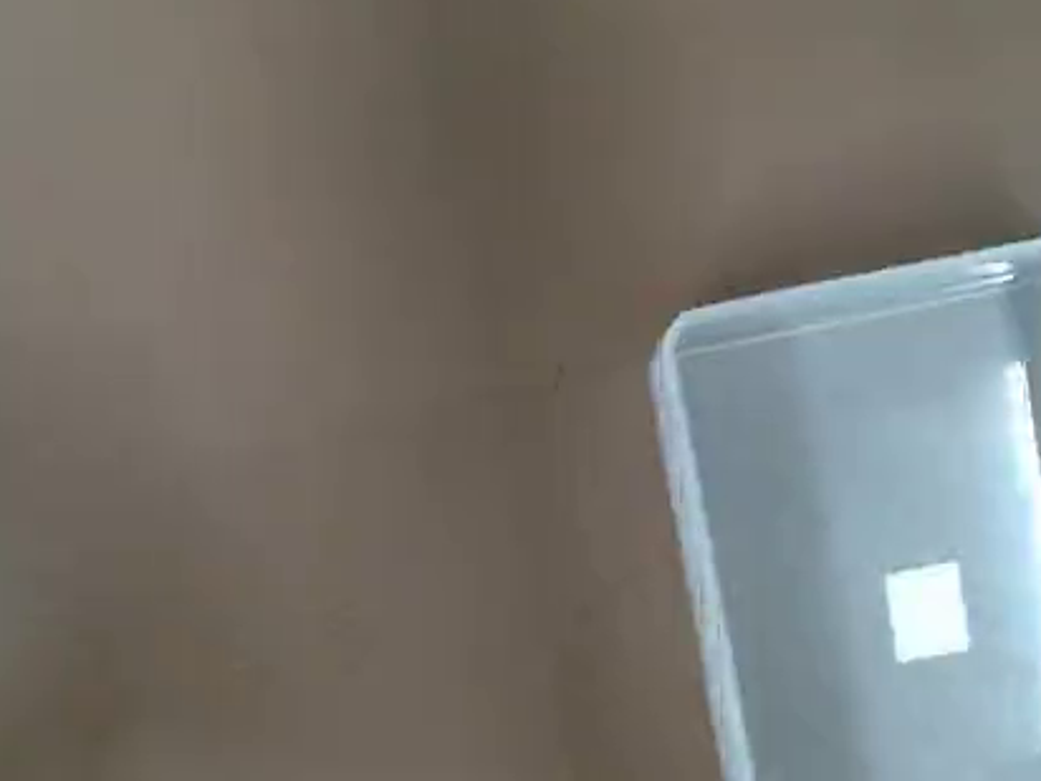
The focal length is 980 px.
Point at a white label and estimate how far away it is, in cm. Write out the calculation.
Pixel: (926, 610)
Edges: (919, 566), (935, 656)
Size in the image = √((935 - 919)² + (656 - 566)²) = 91 px
Real size ≈ 4.6 cm
Distance = focal length · real size / size in the image = 980 · 4.6 / 91 = 49.5 cm
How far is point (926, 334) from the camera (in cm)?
46.1
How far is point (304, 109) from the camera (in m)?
0.458
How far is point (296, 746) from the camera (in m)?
0.492
